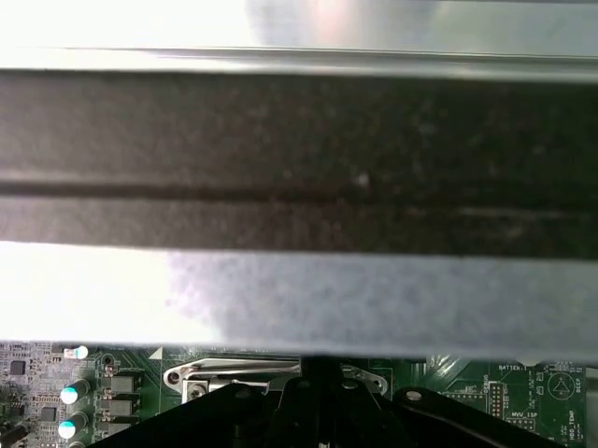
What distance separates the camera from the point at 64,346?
16.9 centimetres

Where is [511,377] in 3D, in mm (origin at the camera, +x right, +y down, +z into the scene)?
(99, 67, 168)

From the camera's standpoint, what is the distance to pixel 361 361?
167mm

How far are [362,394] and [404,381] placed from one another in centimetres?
7.6

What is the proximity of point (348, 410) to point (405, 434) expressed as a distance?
0.02m

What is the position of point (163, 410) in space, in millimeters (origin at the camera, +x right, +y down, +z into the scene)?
(-62, 84, 171)

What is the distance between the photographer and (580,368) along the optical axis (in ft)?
0.55

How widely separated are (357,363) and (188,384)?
3.07 inches

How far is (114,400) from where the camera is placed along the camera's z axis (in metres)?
0.17

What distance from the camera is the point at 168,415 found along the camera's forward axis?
0.09 m

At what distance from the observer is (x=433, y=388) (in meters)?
0.17

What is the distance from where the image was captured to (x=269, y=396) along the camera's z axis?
109mm

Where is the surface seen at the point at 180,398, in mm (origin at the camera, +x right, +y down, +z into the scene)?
(-54, 77, 170)

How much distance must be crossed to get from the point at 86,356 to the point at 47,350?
0.069 ft

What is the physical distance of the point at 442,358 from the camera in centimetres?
16.9

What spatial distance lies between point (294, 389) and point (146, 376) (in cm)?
9.9

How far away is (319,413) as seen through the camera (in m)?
0.09

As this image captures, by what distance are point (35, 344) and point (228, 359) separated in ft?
0.30
